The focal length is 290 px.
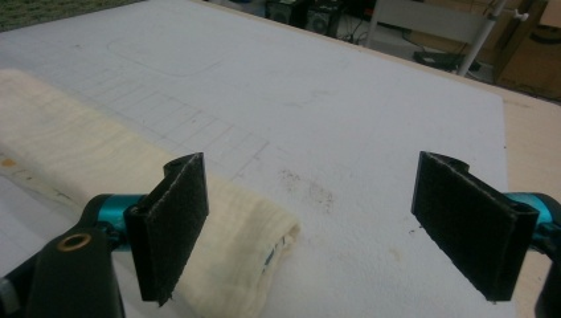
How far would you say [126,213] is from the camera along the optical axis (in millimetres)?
68

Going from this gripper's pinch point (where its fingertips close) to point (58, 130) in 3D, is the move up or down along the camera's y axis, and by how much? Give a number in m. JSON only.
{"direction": "up", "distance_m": 0.028}

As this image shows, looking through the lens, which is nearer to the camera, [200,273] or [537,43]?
[200,273]

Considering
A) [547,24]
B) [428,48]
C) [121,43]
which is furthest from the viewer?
[428,48]

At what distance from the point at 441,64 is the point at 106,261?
2.33 meters

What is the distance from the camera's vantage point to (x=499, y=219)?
0.07m

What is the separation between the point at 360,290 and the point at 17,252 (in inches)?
7.85

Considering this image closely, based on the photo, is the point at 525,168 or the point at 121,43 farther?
the point at 121,43

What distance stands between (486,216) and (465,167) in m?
0.02

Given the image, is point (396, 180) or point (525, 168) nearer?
point (396, 180)

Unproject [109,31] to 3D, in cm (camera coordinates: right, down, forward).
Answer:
(-24.0, -17.9, 40.1)

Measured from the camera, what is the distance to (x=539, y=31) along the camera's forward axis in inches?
65.57

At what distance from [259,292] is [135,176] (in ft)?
0.37

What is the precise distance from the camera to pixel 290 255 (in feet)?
0.59

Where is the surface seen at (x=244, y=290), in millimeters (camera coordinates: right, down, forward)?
(-17, 64, 138)

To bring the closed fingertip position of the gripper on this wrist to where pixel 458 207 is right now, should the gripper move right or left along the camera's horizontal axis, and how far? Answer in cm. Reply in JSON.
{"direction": "right", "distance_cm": 4.2}

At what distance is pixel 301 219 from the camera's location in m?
0.20

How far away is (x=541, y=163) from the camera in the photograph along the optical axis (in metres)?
0.28

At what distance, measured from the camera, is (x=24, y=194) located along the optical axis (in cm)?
19.3

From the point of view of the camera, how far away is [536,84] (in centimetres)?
181.6

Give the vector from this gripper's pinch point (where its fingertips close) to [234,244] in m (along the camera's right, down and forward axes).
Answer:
(-0.035, 0.043, 0.054)

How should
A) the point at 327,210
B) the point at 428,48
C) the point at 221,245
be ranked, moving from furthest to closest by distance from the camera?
the point at 428,48 > the point at 327,210 > the point at 221,245

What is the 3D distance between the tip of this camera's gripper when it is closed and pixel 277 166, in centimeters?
12.4

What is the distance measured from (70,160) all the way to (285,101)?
19.7cm

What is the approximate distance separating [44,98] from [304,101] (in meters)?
0.24

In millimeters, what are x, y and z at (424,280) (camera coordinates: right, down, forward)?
(89, 75, 176)

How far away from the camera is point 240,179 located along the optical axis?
0.727ft
